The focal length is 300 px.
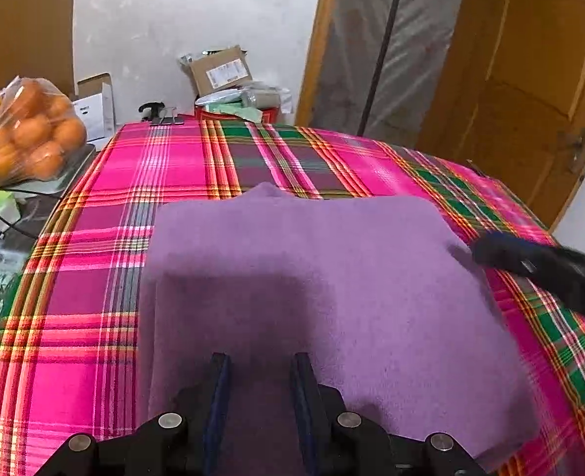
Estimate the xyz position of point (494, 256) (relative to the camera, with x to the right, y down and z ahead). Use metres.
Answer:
(0.115, 0.006, 0.145)

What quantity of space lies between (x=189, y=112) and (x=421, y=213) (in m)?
1.169

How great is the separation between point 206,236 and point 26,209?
480 mm

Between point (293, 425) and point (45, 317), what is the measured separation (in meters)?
0.154

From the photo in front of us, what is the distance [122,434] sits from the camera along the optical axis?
99mm

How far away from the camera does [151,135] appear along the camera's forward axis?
0.353m

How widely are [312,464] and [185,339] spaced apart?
73 millimetres

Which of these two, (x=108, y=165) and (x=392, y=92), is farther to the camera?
(x=392, y=92)

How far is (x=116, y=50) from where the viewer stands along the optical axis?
2.904ft

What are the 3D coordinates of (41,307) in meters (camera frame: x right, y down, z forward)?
(-0.153, 0.036, 0.135)

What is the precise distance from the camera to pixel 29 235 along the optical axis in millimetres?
335

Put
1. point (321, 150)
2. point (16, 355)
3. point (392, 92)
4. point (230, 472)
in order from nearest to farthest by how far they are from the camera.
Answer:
point (230, 472)
point (16, 355)
point (321, 150)
point (392, 92)

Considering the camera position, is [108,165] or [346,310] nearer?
[346,310]

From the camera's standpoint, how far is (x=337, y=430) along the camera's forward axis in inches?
2.69

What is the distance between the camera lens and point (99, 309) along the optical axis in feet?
0.480

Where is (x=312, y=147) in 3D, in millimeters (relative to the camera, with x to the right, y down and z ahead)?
(28, -122, 393)

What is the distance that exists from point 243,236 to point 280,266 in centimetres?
2.5

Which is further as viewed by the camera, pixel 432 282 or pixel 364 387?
pixel 432 282

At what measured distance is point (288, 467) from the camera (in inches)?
3.26

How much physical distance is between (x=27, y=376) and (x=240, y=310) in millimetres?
125

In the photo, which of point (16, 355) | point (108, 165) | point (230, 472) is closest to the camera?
point (230, 472)

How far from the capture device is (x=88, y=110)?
2.900 feet

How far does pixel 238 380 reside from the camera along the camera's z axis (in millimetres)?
104
